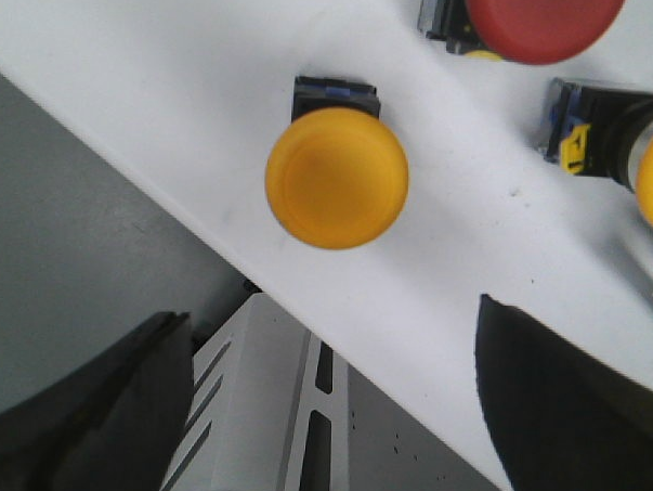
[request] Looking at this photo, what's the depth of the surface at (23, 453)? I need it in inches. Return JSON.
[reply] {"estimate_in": 2.5}
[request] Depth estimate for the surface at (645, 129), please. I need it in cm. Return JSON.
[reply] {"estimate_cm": 15.2}
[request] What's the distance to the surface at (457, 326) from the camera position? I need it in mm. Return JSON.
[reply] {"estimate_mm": 246}
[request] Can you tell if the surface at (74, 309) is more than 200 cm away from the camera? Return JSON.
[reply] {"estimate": false}
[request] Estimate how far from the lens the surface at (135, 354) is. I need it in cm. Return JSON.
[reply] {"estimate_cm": 9.2}
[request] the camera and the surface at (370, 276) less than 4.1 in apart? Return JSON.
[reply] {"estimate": false}
